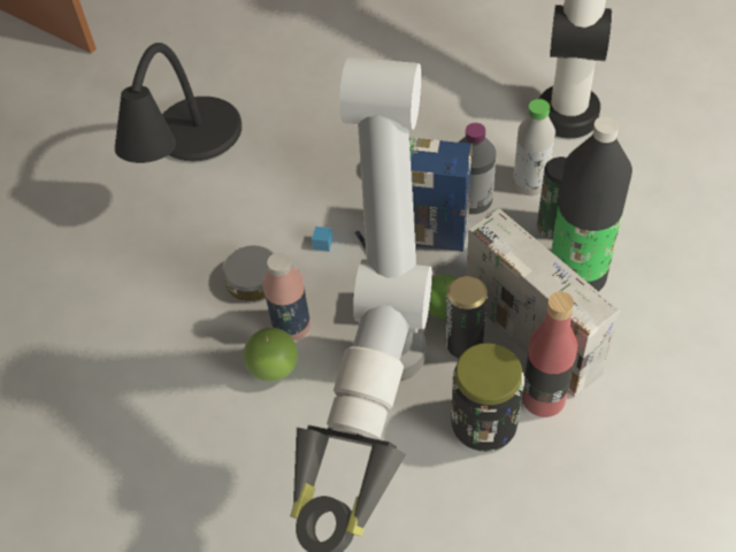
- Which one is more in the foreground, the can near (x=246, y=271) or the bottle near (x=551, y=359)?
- the bottle
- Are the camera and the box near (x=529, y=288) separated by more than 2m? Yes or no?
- no
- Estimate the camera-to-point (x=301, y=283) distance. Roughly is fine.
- around 1.4m
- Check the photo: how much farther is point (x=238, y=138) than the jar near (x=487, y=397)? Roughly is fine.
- around 0.5m
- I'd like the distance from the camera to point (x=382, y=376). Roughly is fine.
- around 1.0m
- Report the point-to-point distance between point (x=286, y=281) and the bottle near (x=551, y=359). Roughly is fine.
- around 0.4m
